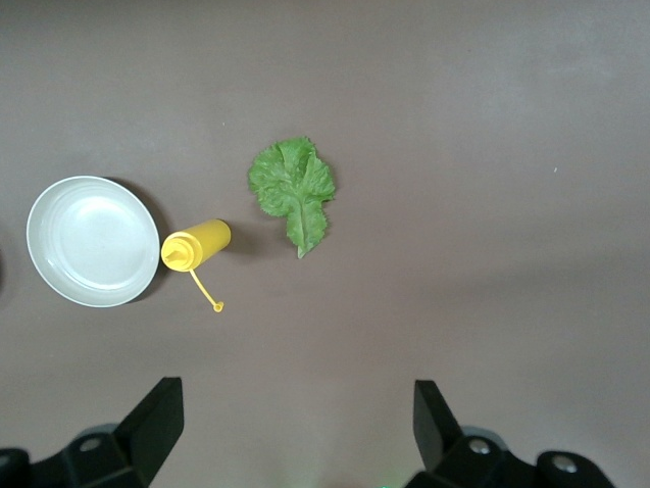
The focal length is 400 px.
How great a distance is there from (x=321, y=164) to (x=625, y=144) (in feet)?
1.38

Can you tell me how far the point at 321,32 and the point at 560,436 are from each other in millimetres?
725

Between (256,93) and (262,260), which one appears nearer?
(256,93)

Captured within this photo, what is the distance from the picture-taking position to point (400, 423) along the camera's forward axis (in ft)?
2.13

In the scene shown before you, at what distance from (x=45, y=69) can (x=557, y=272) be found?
80.7 centimetres

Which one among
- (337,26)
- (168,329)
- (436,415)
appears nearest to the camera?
(436,415)

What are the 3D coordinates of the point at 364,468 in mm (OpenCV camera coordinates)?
(68, 386, 673)

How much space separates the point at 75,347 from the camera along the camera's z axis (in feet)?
2.18

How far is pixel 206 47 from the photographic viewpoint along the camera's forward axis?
55.2 centimetres

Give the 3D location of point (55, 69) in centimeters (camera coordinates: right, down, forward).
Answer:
(-39.0, -25.2, 57.0)

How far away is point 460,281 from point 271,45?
0.44m

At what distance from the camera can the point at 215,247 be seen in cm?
53.5

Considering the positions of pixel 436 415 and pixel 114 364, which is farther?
pixel 114 364

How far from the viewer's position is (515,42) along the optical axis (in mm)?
524

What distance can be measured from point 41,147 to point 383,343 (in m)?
0.60

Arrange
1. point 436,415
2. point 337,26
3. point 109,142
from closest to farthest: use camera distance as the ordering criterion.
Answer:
1. point 436,415
2. point 337,26
3. point 109,142

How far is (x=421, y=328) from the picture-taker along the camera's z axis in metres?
0.61

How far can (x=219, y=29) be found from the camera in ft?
1.79

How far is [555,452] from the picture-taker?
0.325 feet

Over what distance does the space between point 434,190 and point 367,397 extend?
0.35 meters

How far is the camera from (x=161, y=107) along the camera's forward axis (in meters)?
0.57

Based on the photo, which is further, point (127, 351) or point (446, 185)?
point (127, 351)

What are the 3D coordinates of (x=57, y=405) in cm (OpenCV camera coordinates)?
(-47.0, 28.5, 69.1)
